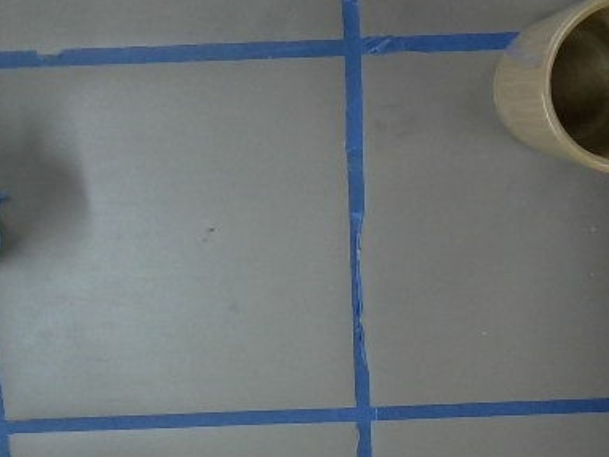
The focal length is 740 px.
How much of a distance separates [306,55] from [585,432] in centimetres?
31.2

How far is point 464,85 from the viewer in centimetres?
45.0

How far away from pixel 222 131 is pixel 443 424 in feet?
0.795

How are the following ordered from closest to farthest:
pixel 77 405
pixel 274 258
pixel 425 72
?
pixel 425 72
pixel 274 258
pixel 77 405

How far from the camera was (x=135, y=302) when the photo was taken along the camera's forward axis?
497 mm

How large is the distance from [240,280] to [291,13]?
171mm

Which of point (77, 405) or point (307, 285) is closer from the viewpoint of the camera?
point (307, 285)

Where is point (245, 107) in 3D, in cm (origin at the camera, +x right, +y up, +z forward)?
(-3.6, 7.5, 46.5)

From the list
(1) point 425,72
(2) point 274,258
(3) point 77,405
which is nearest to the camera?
(1) point 425,72

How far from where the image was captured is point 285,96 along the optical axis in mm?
461

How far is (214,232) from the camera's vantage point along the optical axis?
1.582ft

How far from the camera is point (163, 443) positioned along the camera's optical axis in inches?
20.23

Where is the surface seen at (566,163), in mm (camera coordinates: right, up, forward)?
(165, 41, 452)

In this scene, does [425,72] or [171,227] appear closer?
[425,72]

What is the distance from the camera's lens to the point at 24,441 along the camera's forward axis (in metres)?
0.523

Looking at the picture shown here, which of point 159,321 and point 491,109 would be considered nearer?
point 491,109

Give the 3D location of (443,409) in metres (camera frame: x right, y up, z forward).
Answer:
(0.094, -0.123, 0.491)

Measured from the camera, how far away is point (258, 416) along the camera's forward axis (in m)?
0.503

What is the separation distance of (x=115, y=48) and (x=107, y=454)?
0.270 meters

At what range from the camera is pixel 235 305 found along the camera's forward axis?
1.609 ft

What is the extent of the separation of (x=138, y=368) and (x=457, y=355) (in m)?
0.213

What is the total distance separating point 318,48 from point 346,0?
33mm

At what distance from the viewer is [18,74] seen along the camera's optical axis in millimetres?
475
